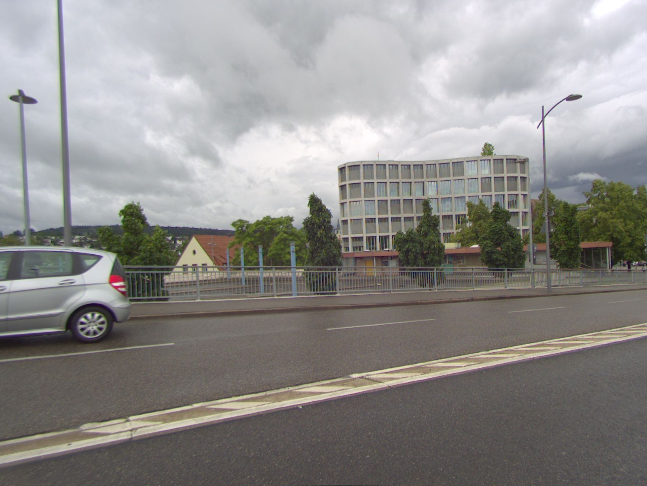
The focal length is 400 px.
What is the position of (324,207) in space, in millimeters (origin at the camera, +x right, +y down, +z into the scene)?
(72, -1365, 15823)

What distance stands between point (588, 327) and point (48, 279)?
394 inches

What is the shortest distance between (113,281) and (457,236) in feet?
180

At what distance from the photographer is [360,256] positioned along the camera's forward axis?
171 ft

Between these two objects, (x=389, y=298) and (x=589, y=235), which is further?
(x=589, y=235)

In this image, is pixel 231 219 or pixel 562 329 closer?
pixel 562 329

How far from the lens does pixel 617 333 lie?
6787mm

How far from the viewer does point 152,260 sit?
7.37 m

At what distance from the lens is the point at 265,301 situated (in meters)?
11.8

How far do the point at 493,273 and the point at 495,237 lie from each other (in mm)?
1993

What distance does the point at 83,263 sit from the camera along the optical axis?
6952mm

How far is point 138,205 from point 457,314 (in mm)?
10081

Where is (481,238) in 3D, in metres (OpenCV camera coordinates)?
(8.44, -0.24, 20.78)

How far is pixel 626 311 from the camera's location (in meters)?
10.3

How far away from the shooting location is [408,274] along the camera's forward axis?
18.7 meters

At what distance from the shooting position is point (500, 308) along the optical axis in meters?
11.0

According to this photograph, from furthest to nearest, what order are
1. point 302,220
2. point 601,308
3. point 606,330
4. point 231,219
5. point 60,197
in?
point 231,219
point 302,220
point 601,308
point 60,197
point 606,330

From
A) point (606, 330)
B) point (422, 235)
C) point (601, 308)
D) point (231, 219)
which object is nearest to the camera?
point (606, 330)

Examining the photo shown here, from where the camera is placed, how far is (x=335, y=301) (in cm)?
1230

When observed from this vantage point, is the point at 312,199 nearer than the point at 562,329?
No

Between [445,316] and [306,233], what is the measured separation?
695 centimetres

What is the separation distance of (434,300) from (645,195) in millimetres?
53725

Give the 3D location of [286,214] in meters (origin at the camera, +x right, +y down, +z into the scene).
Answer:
(-5.53, -4.13, 59.78)
